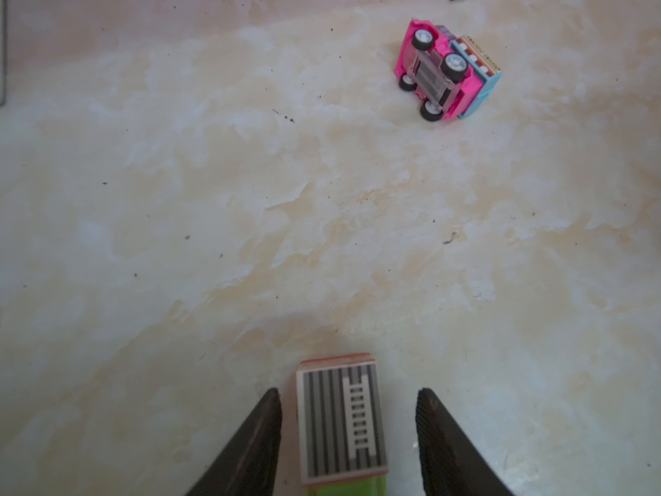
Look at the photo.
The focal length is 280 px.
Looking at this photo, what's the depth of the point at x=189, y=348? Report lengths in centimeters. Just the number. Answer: 12.4
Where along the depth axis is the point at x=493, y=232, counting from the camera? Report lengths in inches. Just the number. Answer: 5.4
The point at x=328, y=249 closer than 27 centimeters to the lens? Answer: Yes
